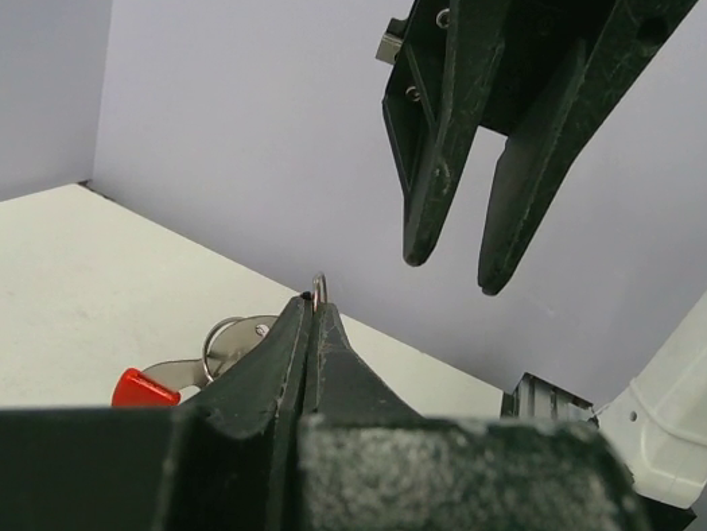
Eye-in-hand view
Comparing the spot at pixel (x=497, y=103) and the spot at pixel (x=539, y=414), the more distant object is the spot at pixel (x=539, y=414).
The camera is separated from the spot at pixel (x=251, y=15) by 67.9 centimeters.
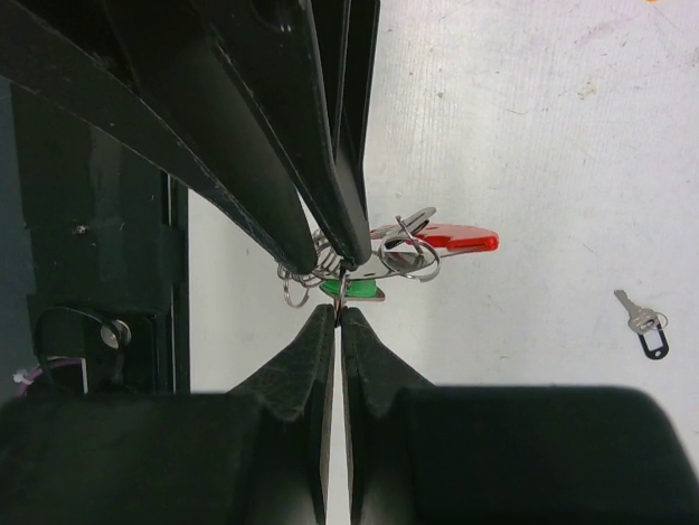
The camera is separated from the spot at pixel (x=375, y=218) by 40.8 centimeters.
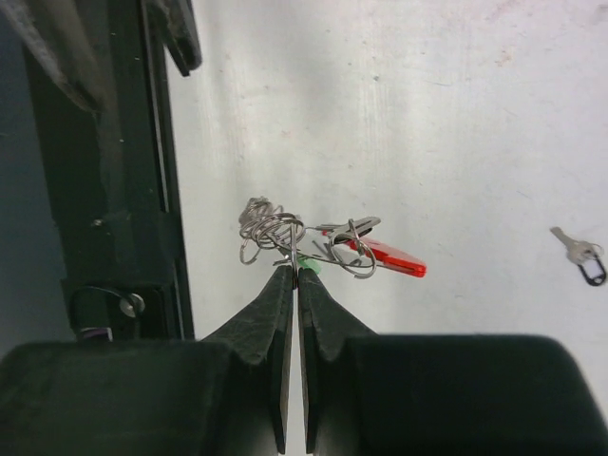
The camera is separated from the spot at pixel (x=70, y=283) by 45.4 centimeters.
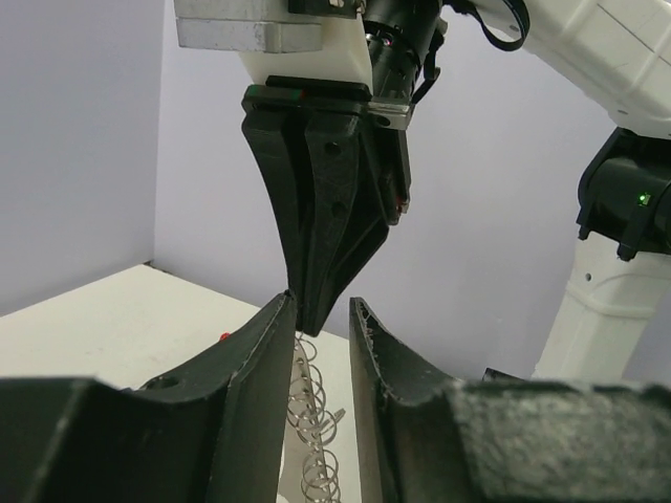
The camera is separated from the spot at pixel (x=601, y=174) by 32.7 centimeters.
